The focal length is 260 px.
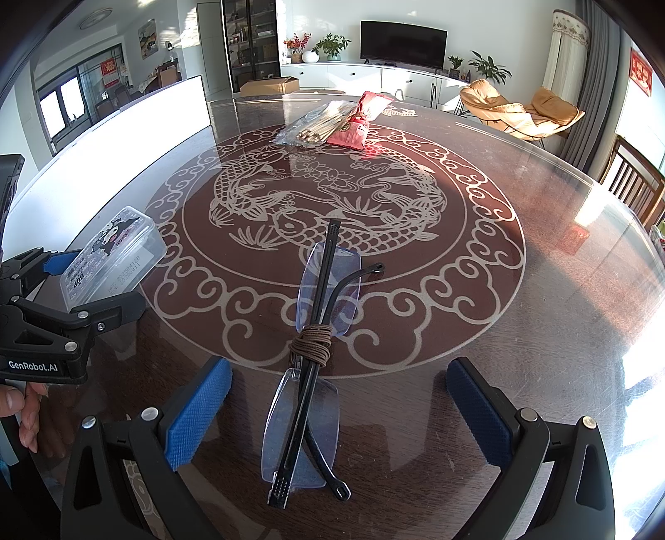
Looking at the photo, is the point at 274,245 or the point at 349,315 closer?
the point at 349,315

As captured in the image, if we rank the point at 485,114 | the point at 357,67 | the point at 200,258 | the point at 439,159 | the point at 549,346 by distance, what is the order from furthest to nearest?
the point at 357,67 > the point at 485,114 > the point at 439,159 > the point at 200,258 > the point at 549,346

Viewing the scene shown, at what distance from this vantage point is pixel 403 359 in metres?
0.12

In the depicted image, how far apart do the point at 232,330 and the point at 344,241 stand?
0.09 m

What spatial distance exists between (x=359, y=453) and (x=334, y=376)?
3.8 centimetres

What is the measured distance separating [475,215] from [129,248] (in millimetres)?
256

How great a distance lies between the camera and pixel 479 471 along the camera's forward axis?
0.263 feet

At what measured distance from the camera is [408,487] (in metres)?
0.08

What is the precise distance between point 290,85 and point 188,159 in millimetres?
2682

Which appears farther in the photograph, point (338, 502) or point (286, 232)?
point (286, 232)

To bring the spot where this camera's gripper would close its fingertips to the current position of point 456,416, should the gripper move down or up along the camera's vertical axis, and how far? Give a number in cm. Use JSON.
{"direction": "down", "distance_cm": 2.4}

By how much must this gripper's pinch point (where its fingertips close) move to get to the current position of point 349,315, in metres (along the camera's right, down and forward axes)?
(0.005, -0.021, 0.001)

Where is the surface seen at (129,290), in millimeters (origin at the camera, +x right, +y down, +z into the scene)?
(-146, 4, 135)

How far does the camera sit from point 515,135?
3.755 ft

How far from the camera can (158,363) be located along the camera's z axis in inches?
4.38

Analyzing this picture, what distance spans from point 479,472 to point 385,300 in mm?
103

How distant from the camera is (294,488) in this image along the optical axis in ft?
0.27

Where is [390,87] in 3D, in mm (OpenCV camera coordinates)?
(539, -1995, 1967)

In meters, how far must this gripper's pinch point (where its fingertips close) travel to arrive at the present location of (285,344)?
0.03

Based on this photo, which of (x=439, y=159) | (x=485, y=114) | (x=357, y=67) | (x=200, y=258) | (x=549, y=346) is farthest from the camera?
(x=357, y=67)

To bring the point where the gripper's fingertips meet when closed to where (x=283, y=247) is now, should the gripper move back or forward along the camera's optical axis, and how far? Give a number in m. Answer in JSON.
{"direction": "forward", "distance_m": 0.030}

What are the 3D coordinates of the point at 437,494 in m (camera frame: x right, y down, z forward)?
(0.043, 0.091, 0.077)

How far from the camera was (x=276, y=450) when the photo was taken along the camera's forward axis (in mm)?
90

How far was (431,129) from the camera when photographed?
0.30 metres

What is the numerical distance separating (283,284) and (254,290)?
1.7 centimetres

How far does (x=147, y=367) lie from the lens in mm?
109

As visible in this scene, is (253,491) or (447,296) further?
(447,296)
